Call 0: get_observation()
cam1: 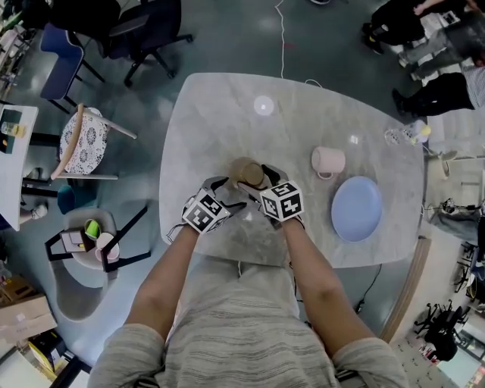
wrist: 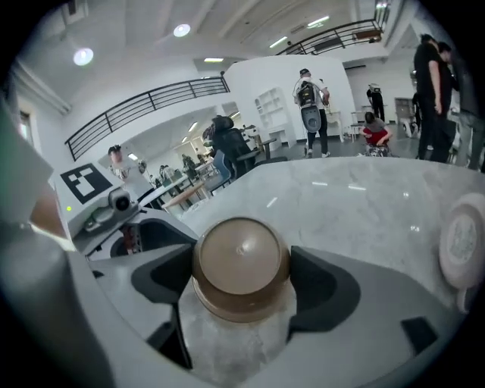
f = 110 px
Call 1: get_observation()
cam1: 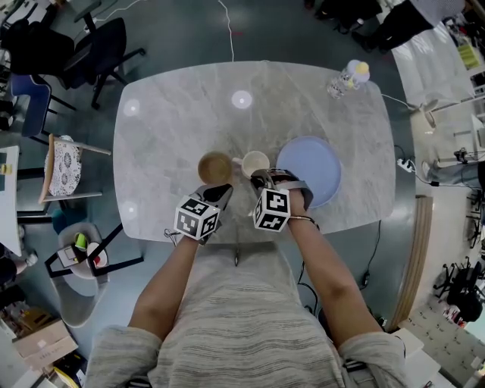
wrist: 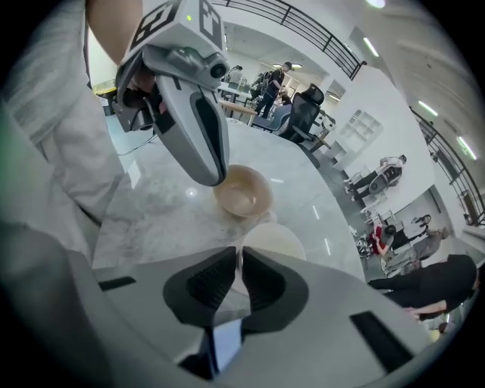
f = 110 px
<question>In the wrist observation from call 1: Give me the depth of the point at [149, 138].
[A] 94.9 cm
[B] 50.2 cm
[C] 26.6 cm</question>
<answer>C</answer>
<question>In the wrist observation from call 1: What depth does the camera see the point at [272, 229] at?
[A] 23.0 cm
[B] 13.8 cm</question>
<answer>B</answer>
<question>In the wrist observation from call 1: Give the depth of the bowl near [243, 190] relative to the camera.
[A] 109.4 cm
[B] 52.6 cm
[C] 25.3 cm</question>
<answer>C</answer>
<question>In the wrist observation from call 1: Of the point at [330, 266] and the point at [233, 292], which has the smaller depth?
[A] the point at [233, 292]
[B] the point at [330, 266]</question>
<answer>A</answer>
